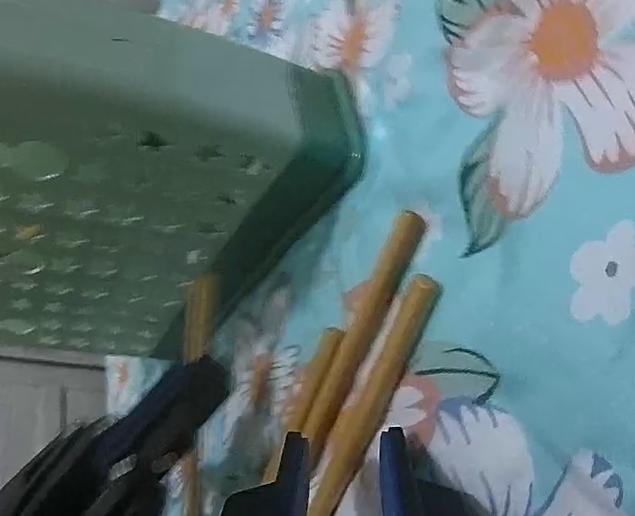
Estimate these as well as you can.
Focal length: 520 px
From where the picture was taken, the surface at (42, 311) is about 21.6 centimetres away.
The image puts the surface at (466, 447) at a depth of 10.4 centimetres.
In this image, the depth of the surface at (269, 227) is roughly 19.2 centimetres.
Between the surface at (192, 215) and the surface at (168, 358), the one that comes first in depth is the surface at (192, 215).
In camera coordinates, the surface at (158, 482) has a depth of 14.4 centimetres.
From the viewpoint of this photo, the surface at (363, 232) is 15.2 centimetres away.
